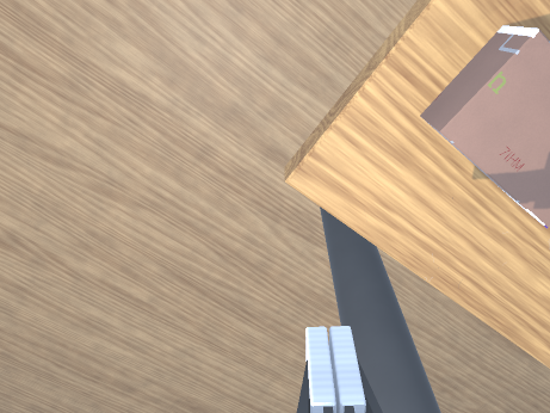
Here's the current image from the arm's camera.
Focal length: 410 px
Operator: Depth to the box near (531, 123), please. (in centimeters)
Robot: 19.7 centimeters
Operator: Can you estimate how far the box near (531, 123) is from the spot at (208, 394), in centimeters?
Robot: 146.9 centimeters
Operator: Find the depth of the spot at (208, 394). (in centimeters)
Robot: 143.4 centimeters
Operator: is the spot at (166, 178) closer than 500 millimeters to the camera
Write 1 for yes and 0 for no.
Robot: 0
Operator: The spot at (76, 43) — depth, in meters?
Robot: 0.955 meters
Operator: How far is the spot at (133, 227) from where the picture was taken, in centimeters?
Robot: 115.2 centimeters
